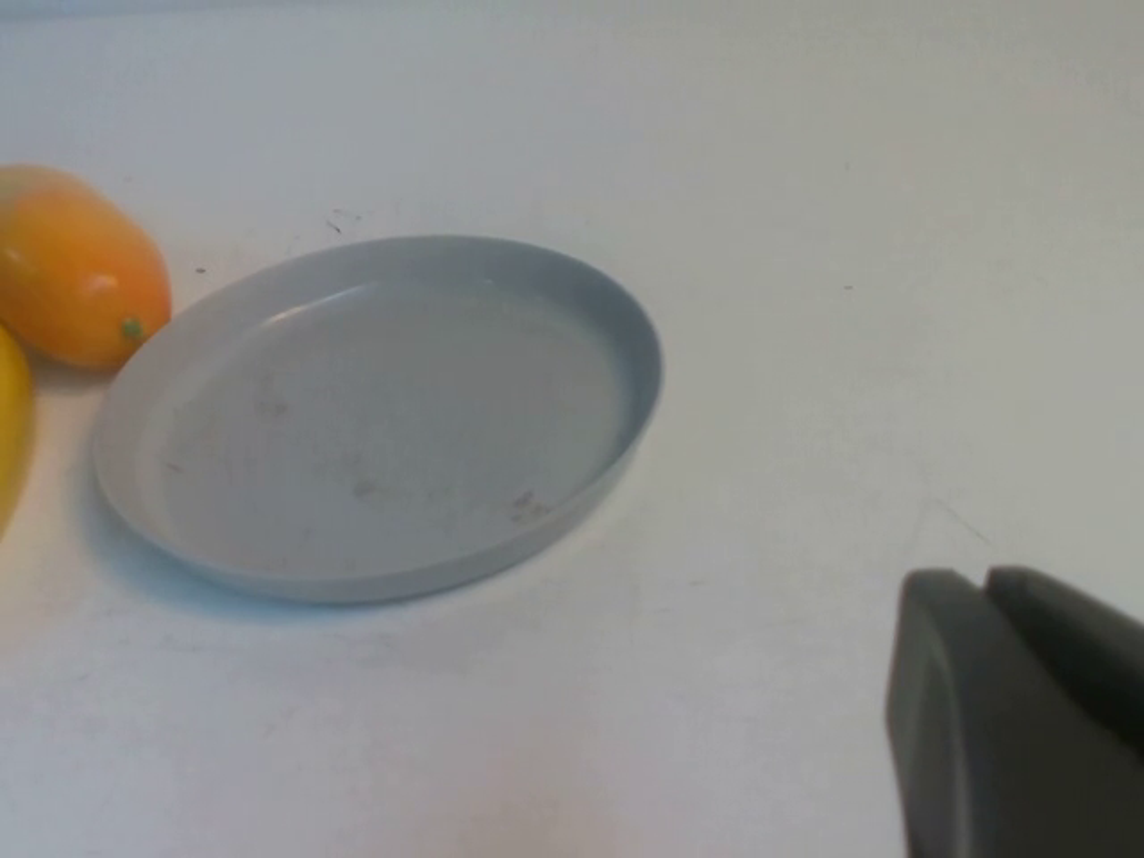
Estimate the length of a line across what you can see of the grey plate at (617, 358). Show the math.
True span ~ 19.3 cm
Opposite edges: (93, 475), (662, 369)
Apparent span = sqrt((662 - 93)**2 + (475 - 369)**2) = 579 px
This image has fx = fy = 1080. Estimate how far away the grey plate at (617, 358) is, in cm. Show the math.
Distance from the camera = focal length * true span / apparent span = 1080 * 19.3 / 579 = 36.0 cm
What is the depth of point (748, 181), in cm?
50.4
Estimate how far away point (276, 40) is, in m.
0.69
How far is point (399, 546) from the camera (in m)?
0.34
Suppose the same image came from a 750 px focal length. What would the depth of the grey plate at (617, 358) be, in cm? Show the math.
Distance from the camera = focal length * true span / apparent span = 750 * 19.3 / 579 = 25.0 cm
